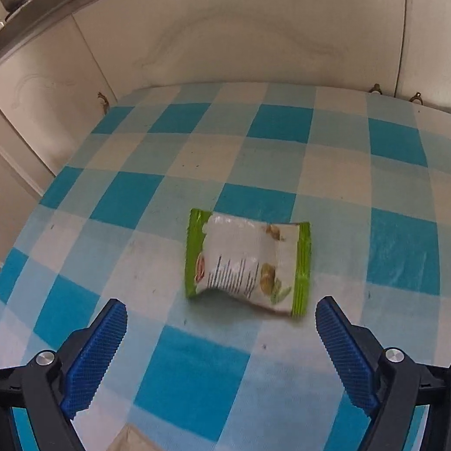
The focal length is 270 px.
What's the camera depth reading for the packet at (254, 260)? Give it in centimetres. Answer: Roughly 14.8cm
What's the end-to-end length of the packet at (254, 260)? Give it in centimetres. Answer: Roughly 7.5cm
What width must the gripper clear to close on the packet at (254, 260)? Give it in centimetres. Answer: Roughly 4.7cm
